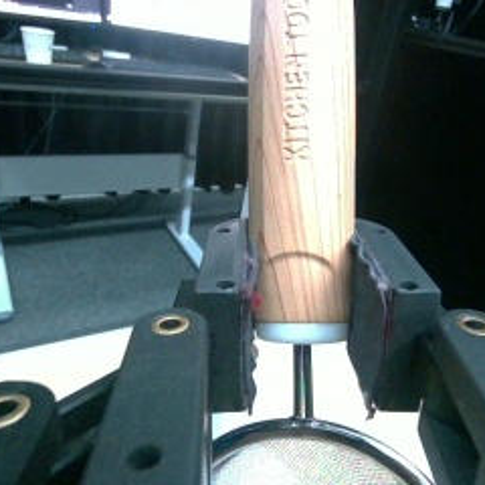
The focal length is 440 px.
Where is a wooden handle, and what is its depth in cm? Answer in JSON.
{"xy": [302, 31], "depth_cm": 9.5}
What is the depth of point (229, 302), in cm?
7.6
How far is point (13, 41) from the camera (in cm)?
149.0
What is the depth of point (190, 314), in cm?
7.4
